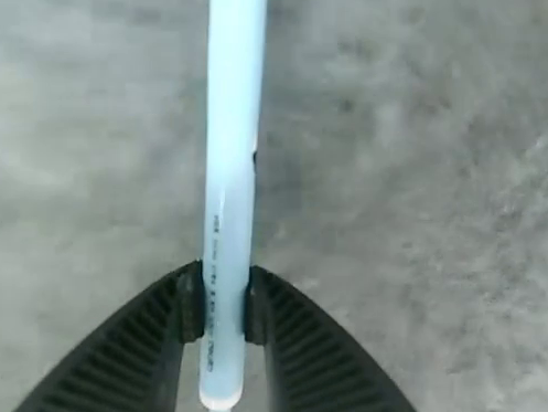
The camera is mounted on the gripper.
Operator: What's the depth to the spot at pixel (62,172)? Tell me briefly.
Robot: The z-distance from the camera to the spot at pixel (62,172) is 138 mm.
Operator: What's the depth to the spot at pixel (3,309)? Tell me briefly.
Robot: The z-distance from the camera to the spot at pixel (3,309) is 151 mm.
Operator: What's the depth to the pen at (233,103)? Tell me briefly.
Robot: The z-distance from the camera to the pen at (233,103) is 111 mm.
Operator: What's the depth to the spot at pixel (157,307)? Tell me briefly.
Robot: The z-distance from the camera to the spot at pixel (157,307) is 109 mm.
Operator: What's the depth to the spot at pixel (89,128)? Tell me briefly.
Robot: The z-distance from the camera to the spot at pixel (89,128) is 134 mm.
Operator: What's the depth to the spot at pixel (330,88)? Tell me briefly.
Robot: The z-distance from the camera to the spot at pixel (330,88) is 135 mm.
